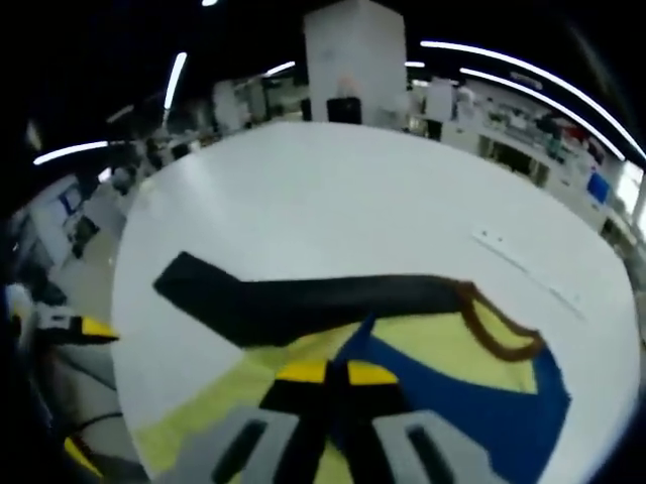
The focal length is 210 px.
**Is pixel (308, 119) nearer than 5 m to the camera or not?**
yes

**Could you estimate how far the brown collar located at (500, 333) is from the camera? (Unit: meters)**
0.172 m

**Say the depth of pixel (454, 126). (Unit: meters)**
1.513 m

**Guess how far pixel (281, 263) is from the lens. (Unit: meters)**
0.281 m

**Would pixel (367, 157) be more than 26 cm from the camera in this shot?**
yes

